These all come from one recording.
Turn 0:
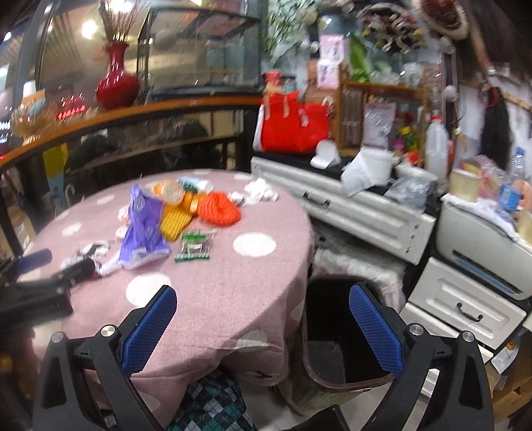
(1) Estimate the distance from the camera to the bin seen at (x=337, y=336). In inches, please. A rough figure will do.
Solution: 24 inches
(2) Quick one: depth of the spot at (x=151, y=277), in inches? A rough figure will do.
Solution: 11 inches
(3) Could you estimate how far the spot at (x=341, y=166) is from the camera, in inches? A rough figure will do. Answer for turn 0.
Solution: 27 inches
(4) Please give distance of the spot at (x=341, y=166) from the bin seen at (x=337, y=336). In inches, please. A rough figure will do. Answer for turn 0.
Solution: 23 inches
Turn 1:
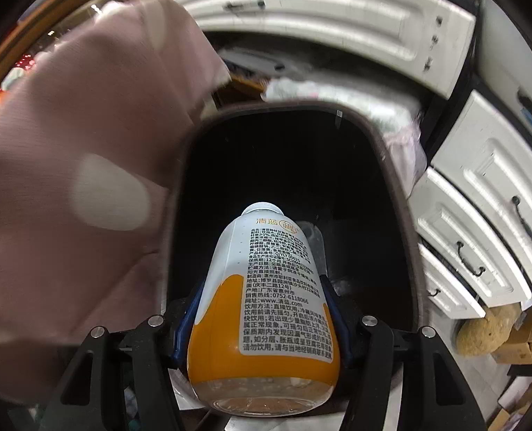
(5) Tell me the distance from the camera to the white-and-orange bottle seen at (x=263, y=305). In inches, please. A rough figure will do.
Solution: 3 inches
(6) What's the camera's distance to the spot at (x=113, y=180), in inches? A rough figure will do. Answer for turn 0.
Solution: 42 inches
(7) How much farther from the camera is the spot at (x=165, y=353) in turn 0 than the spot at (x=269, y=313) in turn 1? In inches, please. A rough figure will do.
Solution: 4 inches
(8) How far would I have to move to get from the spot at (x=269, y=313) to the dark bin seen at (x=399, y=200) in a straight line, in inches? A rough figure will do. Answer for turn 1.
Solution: 6 inches
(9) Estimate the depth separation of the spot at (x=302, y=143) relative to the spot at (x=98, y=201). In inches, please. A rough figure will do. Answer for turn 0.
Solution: 8 inches
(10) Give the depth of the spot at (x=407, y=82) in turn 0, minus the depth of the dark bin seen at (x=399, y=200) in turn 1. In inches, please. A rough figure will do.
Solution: 13 inches
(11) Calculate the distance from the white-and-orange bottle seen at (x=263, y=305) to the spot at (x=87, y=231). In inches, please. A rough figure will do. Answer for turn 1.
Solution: 5 inches
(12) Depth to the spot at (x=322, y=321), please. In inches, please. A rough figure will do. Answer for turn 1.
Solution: 3 inches
